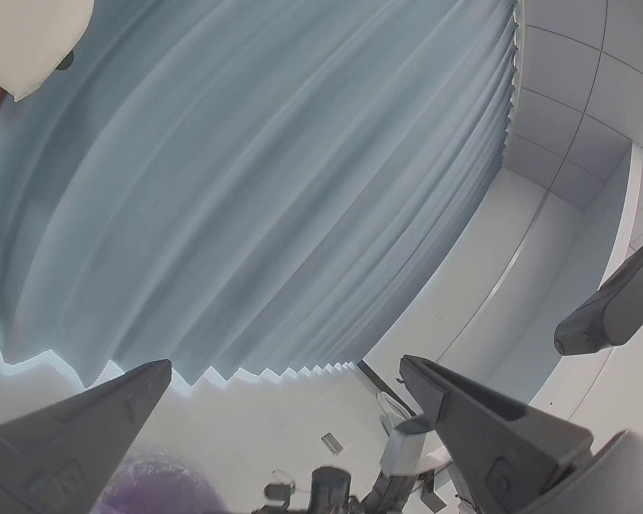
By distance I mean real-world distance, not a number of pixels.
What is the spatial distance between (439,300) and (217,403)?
229.3 centimetres

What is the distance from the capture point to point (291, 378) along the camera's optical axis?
1388 millimetres

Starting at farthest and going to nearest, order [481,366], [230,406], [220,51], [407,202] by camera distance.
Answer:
1. [481,366]
2. [407,202]
3. [230,406]
4. [220,51]

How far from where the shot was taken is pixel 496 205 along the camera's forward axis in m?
2.364

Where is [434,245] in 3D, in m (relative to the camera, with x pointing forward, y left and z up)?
(1.830, -0.870, 0.077)

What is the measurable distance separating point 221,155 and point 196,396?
83.5cm

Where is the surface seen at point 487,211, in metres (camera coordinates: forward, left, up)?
(2.390, -1.791, 0.453)

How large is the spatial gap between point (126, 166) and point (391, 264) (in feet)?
4.280

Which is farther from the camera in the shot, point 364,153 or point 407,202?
point 407,202

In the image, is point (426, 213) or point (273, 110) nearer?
point (273, 110)

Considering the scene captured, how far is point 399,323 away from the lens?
255.1cm

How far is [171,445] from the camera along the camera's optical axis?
0.521 metres

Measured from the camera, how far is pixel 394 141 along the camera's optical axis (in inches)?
28.04

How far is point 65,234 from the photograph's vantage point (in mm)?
285

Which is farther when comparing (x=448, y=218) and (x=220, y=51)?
(x=448, y=218)

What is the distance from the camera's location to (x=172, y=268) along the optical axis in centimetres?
54.6

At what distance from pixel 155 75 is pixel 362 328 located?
1.802 m

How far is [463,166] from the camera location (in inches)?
53.81

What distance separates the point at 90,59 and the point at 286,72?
346 millimetres

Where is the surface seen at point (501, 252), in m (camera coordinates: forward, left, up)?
(2.267, -1.853, 0.023)

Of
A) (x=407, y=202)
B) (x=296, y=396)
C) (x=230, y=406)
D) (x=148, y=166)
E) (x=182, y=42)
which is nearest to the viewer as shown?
(x=182, y=42)

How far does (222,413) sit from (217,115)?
37.94 inches

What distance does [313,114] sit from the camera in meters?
0.523
